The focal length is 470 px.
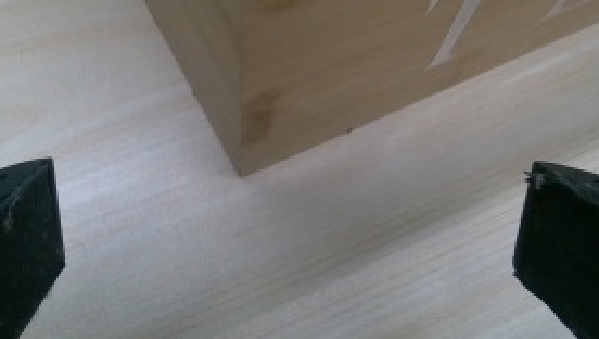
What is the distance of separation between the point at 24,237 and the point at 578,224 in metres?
0.09

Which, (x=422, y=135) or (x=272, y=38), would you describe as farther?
(x=422, y=135)

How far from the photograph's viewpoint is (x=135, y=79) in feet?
0.50

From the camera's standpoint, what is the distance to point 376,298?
12.7cm

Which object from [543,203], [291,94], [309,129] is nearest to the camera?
[543,203]

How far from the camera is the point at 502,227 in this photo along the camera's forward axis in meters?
0.14

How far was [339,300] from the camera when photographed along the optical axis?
12.6cm

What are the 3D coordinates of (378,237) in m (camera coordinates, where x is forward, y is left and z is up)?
(0.135, -0.022, -0.019)

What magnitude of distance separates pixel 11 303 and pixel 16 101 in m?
0.10

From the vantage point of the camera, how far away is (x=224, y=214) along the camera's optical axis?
0.437 feet

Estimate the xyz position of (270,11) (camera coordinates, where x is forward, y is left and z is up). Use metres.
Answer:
(0.086, 0.006, 0.029)

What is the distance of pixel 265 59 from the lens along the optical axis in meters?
0.10

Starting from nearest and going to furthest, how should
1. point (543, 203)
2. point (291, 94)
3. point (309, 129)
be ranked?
point (543, 203)
point (291, 94)
point (309, 129)

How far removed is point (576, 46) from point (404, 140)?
79mm

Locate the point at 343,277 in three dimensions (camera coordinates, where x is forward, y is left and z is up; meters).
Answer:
(0.129, -0.011, -0.029)

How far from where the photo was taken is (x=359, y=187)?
0.14m

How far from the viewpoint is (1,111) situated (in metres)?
0.14

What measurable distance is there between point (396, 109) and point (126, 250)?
0.306 ft

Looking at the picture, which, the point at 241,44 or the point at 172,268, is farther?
the point at 172,268

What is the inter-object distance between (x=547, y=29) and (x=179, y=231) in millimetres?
136

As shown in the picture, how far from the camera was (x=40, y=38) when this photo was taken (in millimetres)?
156
